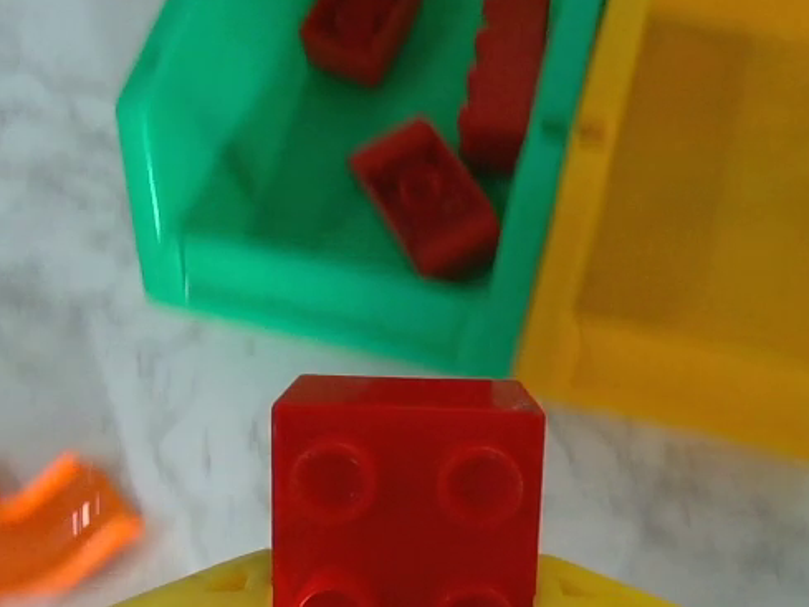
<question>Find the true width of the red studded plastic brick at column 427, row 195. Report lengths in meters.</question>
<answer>About 0.031 meters.</answer>
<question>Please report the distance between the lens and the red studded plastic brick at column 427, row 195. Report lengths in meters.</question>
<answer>About 0.217 meters from the camera.</answer>
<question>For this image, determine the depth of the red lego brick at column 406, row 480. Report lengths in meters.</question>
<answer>It's 0.072 meters away.</answer>
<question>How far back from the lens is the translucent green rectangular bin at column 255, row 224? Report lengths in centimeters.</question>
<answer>I'd say 24.5 centimeters.</answer>
